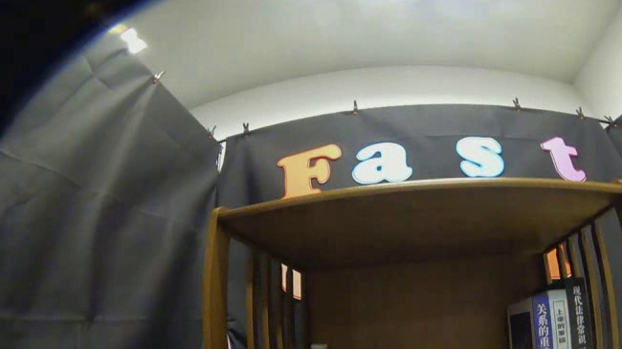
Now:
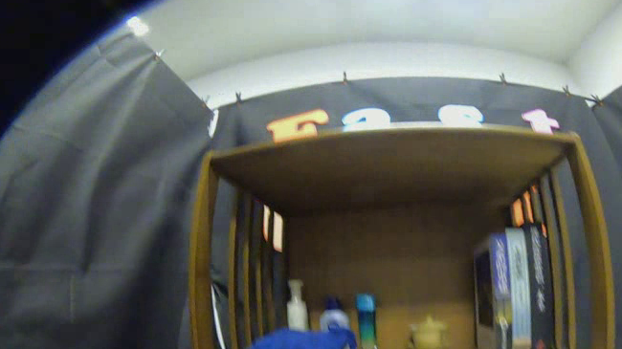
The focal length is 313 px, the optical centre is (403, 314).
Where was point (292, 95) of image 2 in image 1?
[302, 126]
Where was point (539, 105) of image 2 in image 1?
[556, 132]
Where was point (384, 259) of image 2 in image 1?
[412, 316]
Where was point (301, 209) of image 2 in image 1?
[320, 264]
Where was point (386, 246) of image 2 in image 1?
[413, 302]
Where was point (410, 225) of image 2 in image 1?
[439, 278]
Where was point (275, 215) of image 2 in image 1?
[292, 271]
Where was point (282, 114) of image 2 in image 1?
[293, 148]
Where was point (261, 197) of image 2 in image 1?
[277, 253]
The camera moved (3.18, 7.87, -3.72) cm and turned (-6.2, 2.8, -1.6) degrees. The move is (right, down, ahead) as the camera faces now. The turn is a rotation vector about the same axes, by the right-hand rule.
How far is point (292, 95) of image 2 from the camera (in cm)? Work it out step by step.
Match in image 1: (302, 126)
Lens distortion: too large to triangulate
Depth by eye ≈ 111.1 cm
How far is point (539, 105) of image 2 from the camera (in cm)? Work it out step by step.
Match in image 1: (556, 132)
Lens distortion: too large to triangulate
Depth by eye ≈ 110.7 cm
